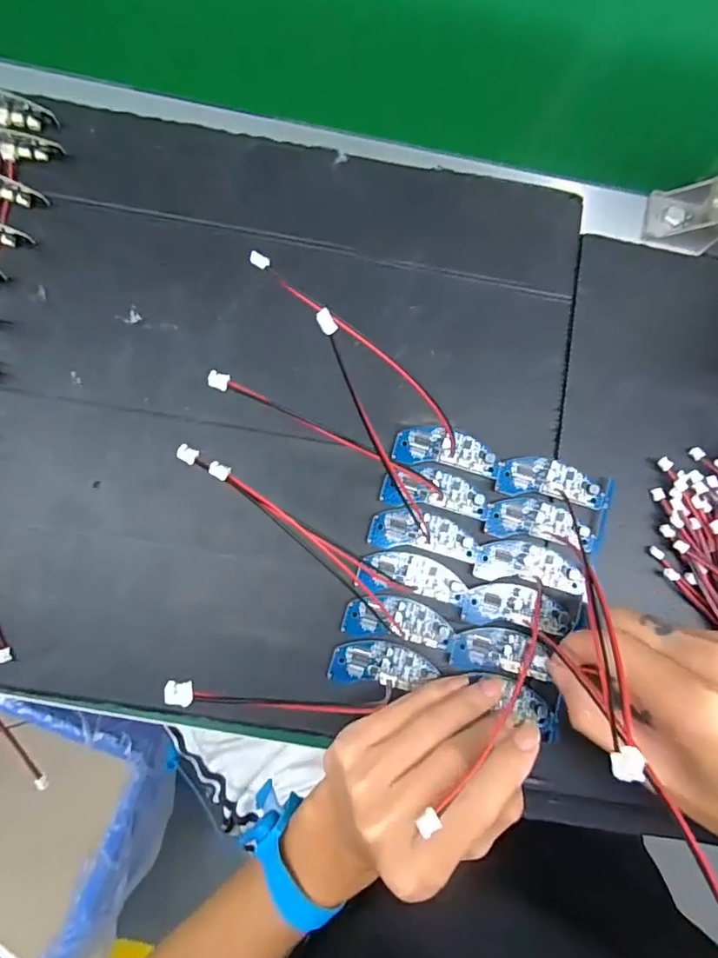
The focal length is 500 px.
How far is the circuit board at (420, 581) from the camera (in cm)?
28.8
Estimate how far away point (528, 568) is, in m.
0.291
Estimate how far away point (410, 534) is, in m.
0.290
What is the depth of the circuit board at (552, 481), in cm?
30.1
